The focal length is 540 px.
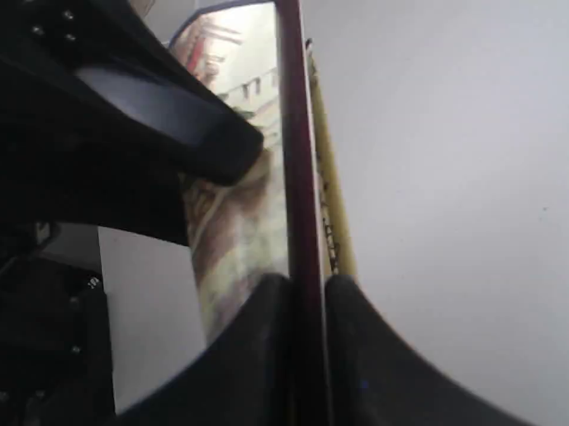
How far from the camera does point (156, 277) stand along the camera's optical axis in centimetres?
54.9

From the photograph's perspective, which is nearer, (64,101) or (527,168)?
(64,101)

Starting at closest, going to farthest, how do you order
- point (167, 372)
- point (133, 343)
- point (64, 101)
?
point (64, 101), point (167, 372), point (133, 343)

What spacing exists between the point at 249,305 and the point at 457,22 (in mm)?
332

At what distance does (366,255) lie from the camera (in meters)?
0.352

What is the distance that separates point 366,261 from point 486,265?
8.5cm

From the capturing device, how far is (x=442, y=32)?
14.74 inches

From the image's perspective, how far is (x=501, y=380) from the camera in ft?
0.849

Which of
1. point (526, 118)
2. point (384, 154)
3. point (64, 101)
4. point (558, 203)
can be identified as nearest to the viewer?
point (64, 101)

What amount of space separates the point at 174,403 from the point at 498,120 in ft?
0.962

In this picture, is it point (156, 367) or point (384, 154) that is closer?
point (384, 154)

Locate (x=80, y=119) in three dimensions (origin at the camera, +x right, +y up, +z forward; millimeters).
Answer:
(-50, 23, 134)

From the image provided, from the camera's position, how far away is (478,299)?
0.282m

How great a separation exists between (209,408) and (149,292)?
1.655ft

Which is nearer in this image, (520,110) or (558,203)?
(558,203)

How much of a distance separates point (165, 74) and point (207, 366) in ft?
0.275

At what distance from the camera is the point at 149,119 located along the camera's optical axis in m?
0.134

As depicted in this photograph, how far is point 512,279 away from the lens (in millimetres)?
272

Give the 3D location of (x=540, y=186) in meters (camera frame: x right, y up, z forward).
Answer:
(0.135, 0.014, 0.278)

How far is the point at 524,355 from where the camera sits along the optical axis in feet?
0.837

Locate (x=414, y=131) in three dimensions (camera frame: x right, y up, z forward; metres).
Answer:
(0.088, 0.056, 0.360)

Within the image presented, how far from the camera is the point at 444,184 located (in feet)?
1.064

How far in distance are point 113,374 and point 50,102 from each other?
468mm
